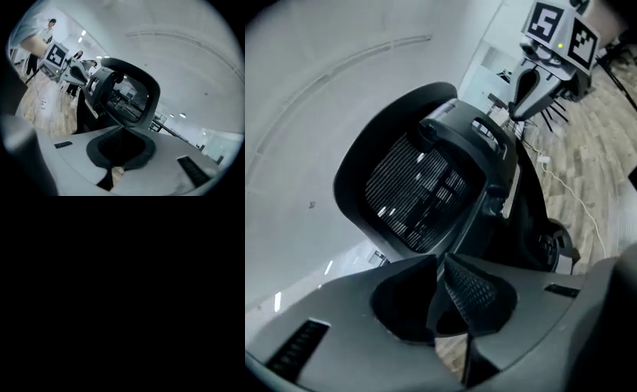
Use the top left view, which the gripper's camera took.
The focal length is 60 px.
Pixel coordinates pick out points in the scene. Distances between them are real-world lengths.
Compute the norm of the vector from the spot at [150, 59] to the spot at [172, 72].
Approximately 121cm

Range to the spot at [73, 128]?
Approximately 83cm

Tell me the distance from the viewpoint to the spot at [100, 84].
Approximately 15cm

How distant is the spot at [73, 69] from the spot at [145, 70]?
Approximately 340cm

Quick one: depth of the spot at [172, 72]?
Approximately 206cm

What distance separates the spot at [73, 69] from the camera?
Approximately 18cm

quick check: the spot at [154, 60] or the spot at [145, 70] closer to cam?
The spot at [154, 60]

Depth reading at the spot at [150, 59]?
Approximately 226cm

